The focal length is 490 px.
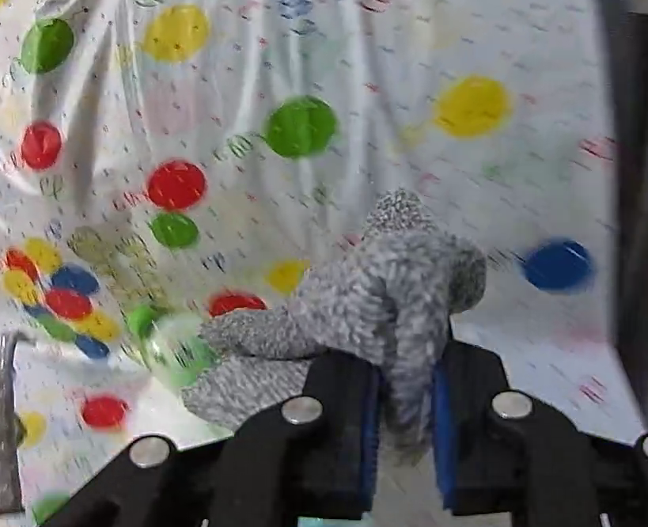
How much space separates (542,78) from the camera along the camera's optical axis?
0.918ft

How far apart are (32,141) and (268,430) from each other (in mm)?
367

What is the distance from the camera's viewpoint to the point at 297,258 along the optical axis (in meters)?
0.38

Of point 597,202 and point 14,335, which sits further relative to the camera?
point 14,335

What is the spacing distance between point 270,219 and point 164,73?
0.442 feet

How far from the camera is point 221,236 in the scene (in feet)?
1.23

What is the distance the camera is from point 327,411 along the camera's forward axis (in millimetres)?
83

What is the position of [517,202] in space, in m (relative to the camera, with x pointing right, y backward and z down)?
(0.135, -0.321, -0.041)

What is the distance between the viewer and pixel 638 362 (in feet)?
1.96

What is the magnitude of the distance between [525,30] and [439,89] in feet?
0.23

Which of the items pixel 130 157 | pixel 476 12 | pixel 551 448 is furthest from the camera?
pixel 130 157

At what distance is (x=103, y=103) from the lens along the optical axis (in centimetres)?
33.2

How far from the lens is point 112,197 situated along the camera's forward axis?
0.36m

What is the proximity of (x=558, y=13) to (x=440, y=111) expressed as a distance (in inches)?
4.16

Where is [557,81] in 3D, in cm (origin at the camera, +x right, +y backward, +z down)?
(15.2, -27.7, -11.8)

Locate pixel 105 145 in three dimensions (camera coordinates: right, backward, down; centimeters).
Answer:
(-17.2, -34.5, -8.5)

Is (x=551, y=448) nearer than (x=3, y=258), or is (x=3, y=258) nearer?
(x=551, y=448)

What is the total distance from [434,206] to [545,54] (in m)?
0.13

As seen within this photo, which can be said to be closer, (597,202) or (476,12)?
(476,12)

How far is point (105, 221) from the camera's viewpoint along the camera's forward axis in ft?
1.23

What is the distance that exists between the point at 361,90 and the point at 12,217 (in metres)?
0.33

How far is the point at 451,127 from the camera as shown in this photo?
0.31m

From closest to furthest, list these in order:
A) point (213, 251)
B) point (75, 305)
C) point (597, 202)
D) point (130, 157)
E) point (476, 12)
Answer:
1. point (476, 12)
2. point (597, 202)
3. point (130, 157)
4. point (213, 251)
5. point (75, 305)
